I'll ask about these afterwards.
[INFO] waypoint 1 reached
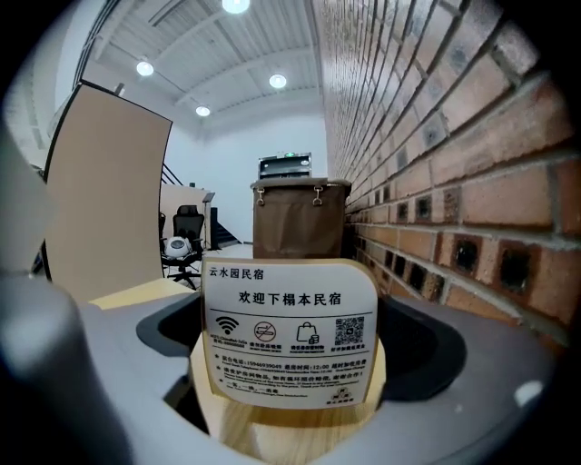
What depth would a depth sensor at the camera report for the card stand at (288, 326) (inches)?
roughly 2.7 inches
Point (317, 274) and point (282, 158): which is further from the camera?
point (282, 158)
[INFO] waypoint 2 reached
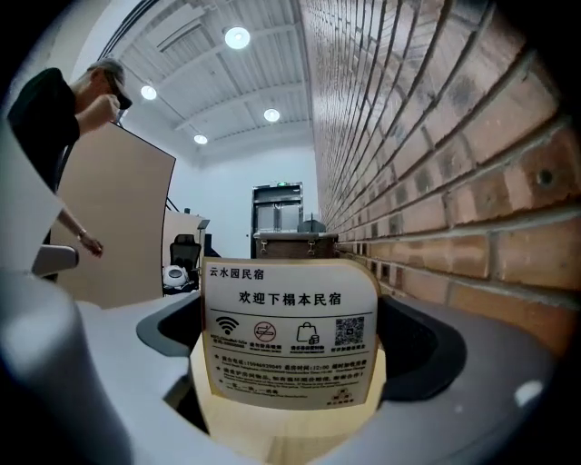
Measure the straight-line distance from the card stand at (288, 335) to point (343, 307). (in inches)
roughly 1.4 inches
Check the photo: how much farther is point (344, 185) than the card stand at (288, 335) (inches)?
roughly 27.4 inches
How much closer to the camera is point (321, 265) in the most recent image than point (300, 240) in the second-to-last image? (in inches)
16.7 inches
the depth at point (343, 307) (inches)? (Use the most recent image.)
roughly 2.7 inches
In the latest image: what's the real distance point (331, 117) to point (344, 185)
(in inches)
roughly 25.3 inches
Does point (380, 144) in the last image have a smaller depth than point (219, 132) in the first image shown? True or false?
true
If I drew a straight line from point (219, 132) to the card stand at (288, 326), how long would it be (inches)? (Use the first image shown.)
roughly 276.9 inches
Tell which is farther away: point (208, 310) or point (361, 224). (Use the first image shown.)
point (361, 224)
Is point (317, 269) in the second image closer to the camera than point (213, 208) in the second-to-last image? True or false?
true
